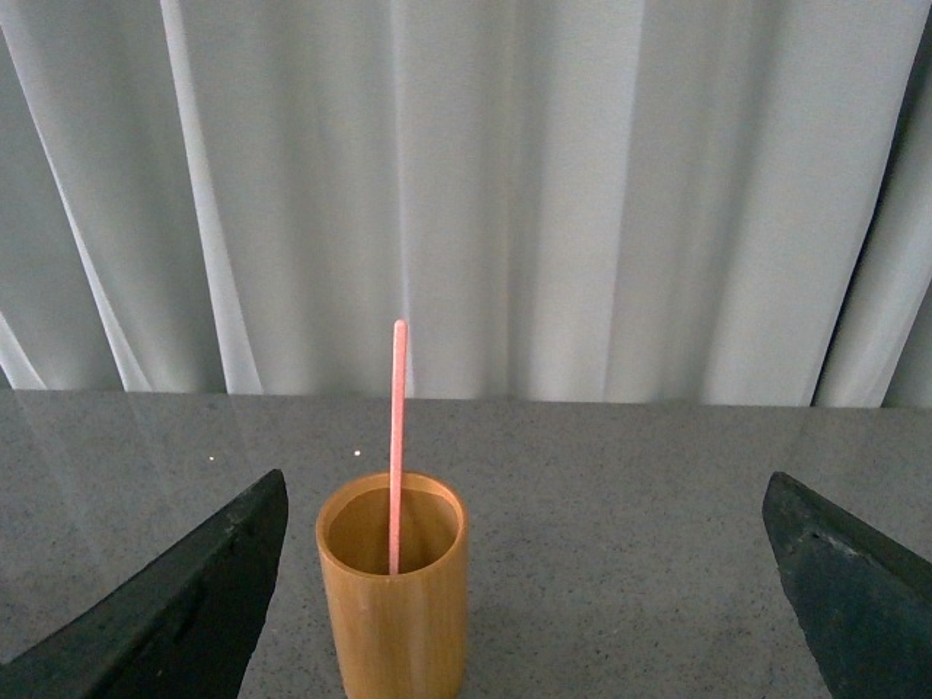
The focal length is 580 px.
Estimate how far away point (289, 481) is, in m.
0.530
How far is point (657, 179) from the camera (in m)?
0.512
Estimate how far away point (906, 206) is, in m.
0.527
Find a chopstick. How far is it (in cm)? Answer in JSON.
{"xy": [396, 439], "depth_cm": 33.6}
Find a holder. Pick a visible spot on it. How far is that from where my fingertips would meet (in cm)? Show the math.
Where the fingertips would meet: at (512, 487), depth ≈ 10.0 cm
Holder: at (393, 609), depth ≈ 28.9 cm
Forward = object depth - fingertip depth = 28.9 - 10.0 = 18.9 cm
Right of the fingertips ≈ -4.4 cm
Down from the fingertips ≈ 10.4 cm
Distance = √(forward² + right² + down²) = √(18.9² + (-4.4)² + 10.4²) = 22.0 cm
